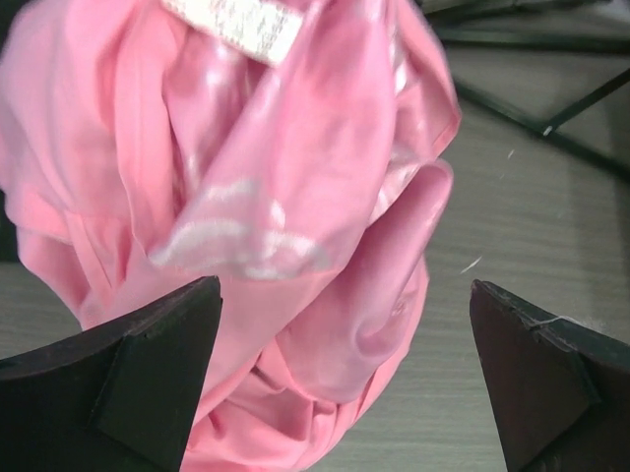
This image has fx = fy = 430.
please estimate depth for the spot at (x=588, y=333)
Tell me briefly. Roughly 8.8cm from the viewpoint.
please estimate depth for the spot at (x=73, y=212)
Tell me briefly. Roughly 23.6cm from the viewpoint.
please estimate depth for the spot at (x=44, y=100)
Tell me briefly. Roughly 22.6cm from the viewpoint.
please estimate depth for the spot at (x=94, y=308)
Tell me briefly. Roughly 25.7cm from the viewpoint.
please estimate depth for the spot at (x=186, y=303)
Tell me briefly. Roughly 12.2cm from the viewpoint.
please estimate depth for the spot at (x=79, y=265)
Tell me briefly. Roughly 26.5cm from the viewpoint.
